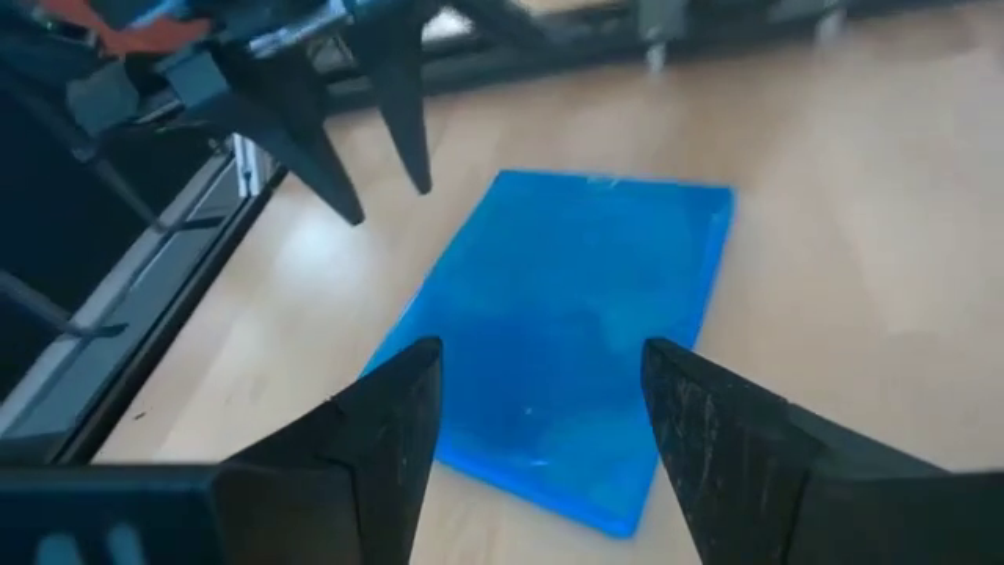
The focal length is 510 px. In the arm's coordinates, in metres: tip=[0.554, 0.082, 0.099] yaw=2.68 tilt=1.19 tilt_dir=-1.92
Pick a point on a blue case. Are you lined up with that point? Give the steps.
Blue case: pixel (573, 273)
Going straight down, the gripper lands at: (606, 522)
Offset right in the picture ≈ 0.002 m
Offset up in the picture ≈ 0.112 m
Picture right, in the arm's axes = (cos(yaw), sin(yaw)) = (cos(2.68), sin(2.68)) = (-0.895, 0.445)
Picture up, in the arm's axes = (-sin(yaw), cos(yaw)) = (-0.445, -0.895)
Move = offset right × picture right + offset up × picture up = 0.002 × (-0.895, 0.445) + 0.112 × (-0.445, -0.895) = (-0.052, -0.099) m
Goal = tip + move = (0.554, 0.082) + (-0.052, -0.099) = (0.502, -0.017) m
Length of the move = √((-0.052)² + (-0.099)²) = 0.112 m
Lined up (within 0.02 m)? 0.112 ≥ 0.02, so no
